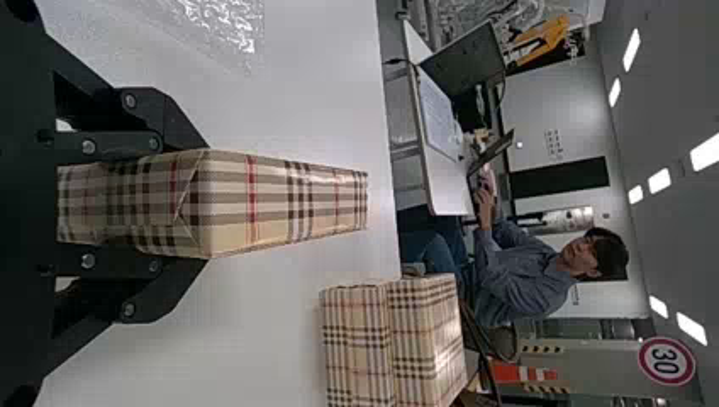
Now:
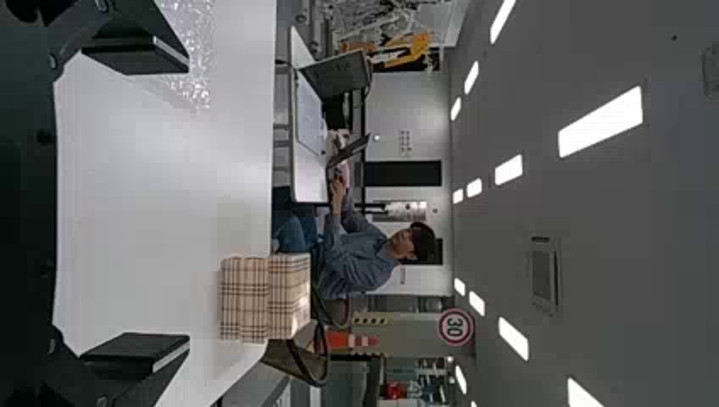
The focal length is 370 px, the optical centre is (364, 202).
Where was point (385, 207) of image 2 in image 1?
[542, 218]
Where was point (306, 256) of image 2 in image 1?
[447, 279]
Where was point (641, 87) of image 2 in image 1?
out of view
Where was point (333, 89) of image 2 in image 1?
[462, 81]
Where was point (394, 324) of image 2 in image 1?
[573, 354]
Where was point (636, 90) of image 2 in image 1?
out of view
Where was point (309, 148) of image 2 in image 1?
[443, 153]
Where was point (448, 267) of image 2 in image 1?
[636, 281]
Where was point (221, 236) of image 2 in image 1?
[317, 256]
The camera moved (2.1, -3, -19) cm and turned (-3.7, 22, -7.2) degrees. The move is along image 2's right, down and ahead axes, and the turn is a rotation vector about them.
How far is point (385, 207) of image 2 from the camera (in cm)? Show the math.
Same point in image 1: (542, 218)
Lens distortion: small
With the camera's turn undone = (542, 218) rotated by (3.7, -22, 7.2) degrees = (386, 205)
Shift in y = 205 - 207 = -2 px, too small to triangulate
Depth by eye: about 818.8 cm
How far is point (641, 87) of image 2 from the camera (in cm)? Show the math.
Same point in image 1: out of view, so can't triangulate
Depth by eye: about 246.6 cm
